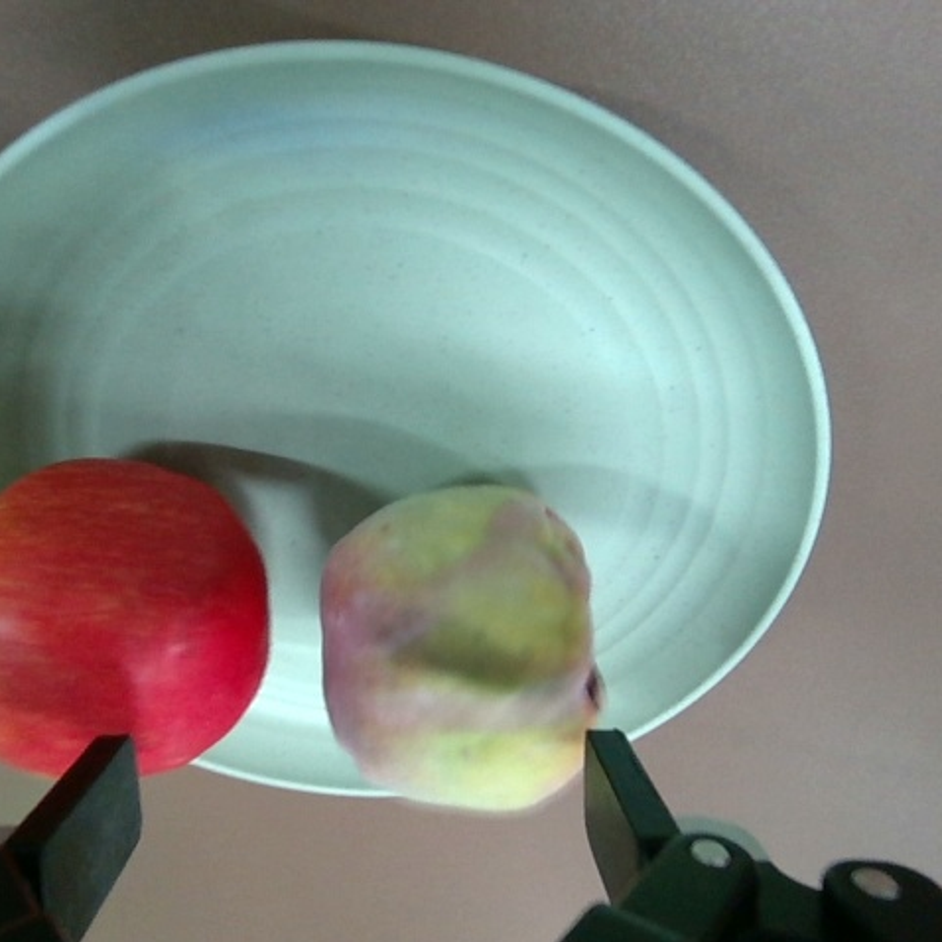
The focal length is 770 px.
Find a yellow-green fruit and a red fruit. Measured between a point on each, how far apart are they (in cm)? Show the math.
Yellow-green fruit: at (454, 592), depth ≈ 16.2 cm
Red fruit: at (99, 602), depth ≈ 15.8 cm
Offset across the image ≈ 7.4 cm
Depth offset = 16.2 − 15.8 = 0.4 cm
Distance = √(offset across the image² + depth offset²) = √(7.4² + 0.4²) = 7.4 cm
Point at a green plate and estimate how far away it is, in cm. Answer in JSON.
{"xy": [326, 276], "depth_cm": 17.0}
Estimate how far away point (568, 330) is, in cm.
17.5
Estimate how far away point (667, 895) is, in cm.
9.7
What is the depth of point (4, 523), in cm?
16.1
